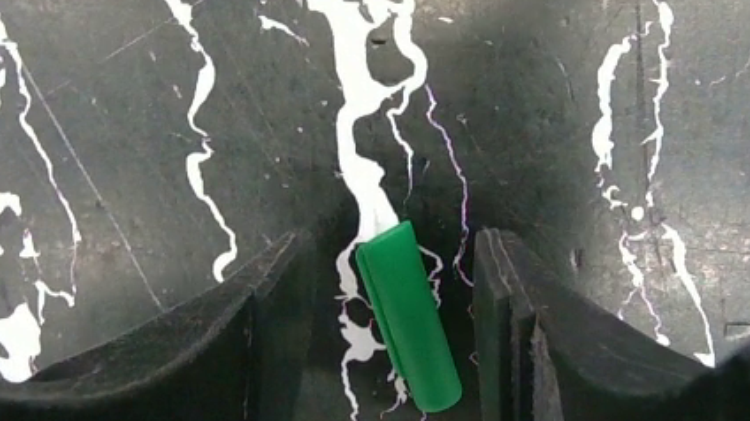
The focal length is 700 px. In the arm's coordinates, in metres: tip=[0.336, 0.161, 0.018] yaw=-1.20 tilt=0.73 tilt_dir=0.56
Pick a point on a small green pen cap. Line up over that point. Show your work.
Small green pen cap: pixel (413, 321)
Spot straight below the gripper: (393, 242)
Offset right in the image ≈ 0.005 m
Offset up in the image ≈ -0.016 m
Image right, in the arm's axes = (cos(yaw), sin(yaw)) = (cos(-1.20), sin(-1.20)) = (0.362, -0.932)
Image up, in the arm's axes = (-sin(yaw), cos(yaw)) = (0.932, 0.362)
Move = offset right × image right + offset up × image up = 0.005 × (0.362, -0.932) + (-0.016) × (0.932, 0.362) = (-0.013, -0.010) m
New position = tip + move = (0.336, 0.161) + (-0.013, -0.010) = (0.323, 0.151) m
Distance to move = √((-0.013)² + (-0.010)²) = 0.016 m
Lined up already (within 0.02 m)? 0.016 < 0.02, so yes
